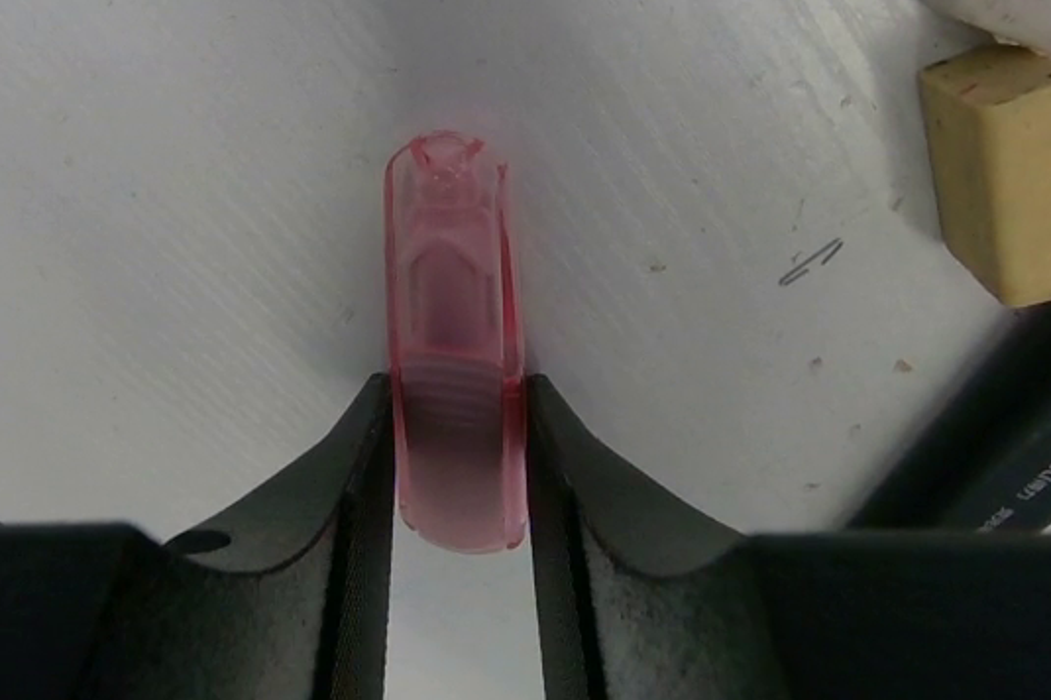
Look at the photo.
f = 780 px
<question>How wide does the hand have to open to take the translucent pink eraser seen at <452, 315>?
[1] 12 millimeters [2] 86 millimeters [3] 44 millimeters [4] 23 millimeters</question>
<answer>4</answer>
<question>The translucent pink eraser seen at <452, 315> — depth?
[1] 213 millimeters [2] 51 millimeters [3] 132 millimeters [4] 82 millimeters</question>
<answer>3</answer>
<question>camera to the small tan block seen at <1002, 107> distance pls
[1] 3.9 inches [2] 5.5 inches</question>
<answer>1</answer>
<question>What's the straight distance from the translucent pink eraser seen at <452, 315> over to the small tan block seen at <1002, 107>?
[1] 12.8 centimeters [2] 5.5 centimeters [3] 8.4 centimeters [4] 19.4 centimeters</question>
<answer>3</answer>
